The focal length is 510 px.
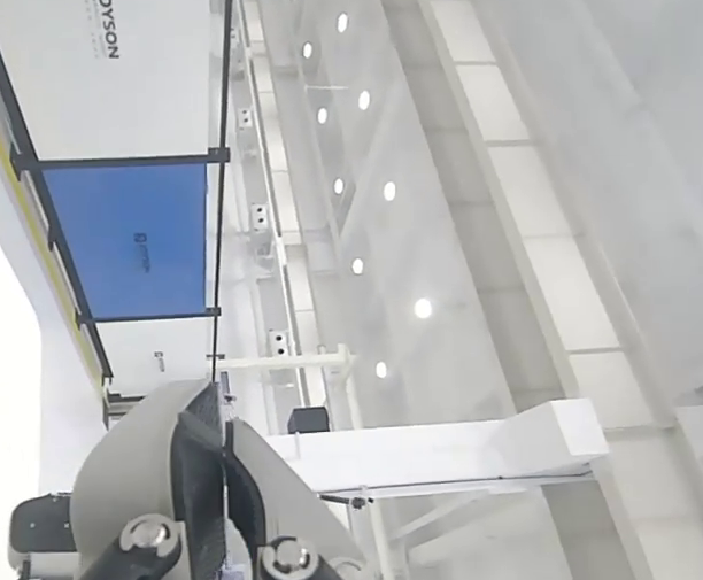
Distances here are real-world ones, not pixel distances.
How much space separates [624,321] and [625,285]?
0.643 ft

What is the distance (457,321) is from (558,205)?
88.0cm

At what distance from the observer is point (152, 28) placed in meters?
1.481

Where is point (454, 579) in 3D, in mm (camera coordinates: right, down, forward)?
(740, 2138, 3755)

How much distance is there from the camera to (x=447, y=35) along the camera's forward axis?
3.939 meters

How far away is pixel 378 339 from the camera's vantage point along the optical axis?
4.619 metres

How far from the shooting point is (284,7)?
5947 mm

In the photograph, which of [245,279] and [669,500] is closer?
[669,500]

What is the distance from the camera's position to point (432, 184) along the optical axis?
166.57 inches

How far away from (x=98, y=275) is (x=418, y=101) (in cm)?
306.6

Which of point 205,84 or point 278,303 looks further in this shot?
point 278,303

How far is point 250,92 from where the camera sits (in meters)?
5.489

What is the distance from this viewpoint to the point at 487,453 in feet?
9.715

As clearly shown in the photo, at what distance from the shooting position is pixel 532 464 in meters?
2.792

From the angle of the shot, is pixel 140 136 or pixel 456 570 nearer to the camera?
pixel 140 136

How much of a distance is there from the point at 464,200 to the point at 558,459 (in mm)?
1939

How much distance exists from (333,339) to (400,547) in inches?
75.99

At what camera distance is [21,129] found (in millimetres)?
1533

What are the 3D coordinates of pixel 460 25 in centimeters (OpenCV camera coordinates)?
(58.9, -163.2, 402.8)

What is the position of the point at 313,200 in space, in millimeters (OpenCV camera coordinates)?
(-448, -840, 5424)

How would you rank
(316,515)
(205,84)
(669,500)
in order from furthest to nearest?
(669,500)
(205,84)
(316,515)

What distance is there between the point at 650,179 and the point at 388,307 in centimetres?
186.3

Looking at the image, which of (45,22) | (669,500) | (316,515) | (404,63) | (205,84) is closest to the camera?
(316,515)
